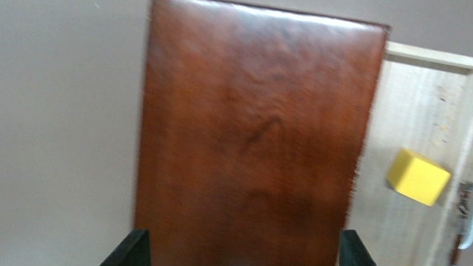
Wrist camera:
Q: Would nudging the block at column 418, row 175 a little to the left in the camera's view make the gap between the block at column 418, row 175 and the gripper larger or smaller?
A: smaller
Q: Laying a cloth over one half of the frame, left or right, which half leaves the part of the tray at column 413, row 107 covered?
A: right
